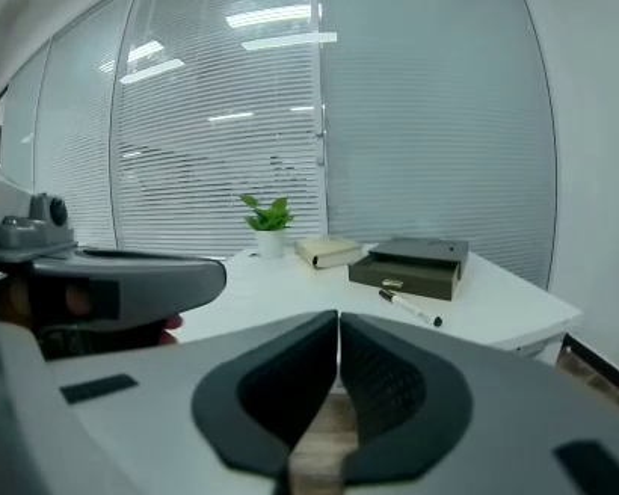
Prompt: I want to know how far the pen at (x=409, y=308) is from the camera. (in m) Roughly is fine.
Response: 0.37 meters.

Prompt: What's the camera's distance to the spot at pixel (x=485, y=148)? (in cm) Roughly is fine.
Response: 67 centimeters.

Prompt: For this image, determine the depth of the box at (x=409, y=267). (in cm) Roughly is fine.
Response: 54 centimeters.

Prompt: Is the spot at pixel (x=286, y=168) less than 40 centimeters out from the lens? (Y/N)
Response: N.

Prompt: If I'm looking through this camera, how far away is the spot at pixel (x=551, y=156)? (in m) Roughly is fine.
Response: 0.61 meters.

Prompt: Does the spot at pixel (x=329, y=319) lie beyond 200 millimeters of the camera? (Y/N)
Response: N.

